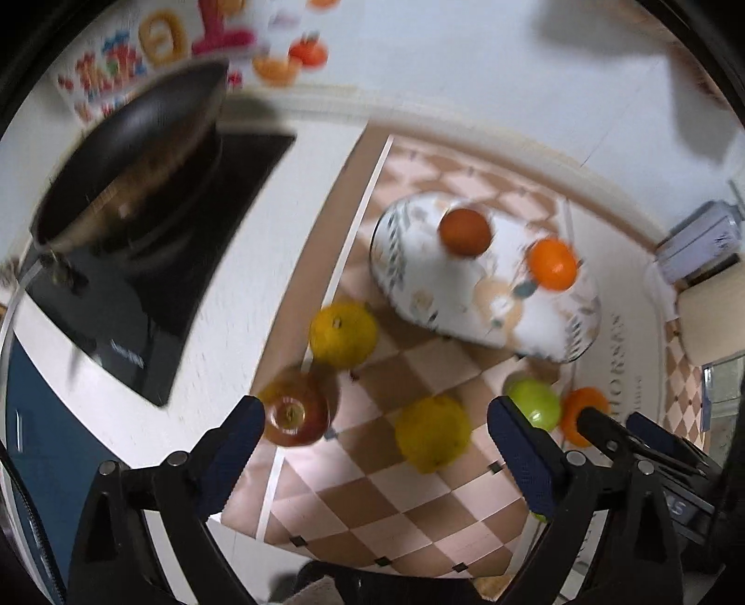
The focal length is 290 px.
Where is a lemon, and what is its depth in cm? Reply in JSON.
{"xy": [342, 339], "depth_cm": 21.5}
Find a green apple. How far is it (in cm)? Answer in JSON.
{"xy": [531, 395], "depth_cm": 22.3}
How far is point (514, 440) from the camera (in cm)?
8.4
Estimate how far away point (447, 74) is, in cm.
27.3
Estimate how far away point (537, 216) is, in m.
0.335
